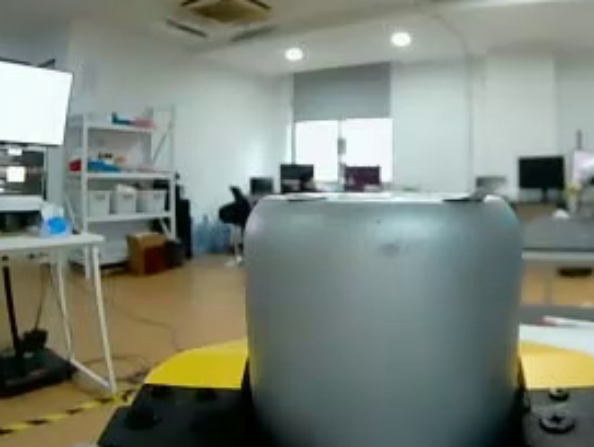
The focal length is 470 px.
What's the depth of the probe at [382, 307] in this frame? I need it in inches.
2.7 in.
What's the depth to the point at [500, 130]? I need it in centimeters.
452.6 cm.
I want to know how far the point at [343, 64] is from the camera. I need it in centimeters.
545.2 cm.
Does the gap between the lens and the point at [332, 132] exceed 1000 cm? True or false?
False.
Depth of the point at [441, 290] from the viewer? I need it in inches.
2.7 in.
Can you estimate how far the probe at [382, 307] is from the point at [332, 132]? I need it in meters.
5.714 m.
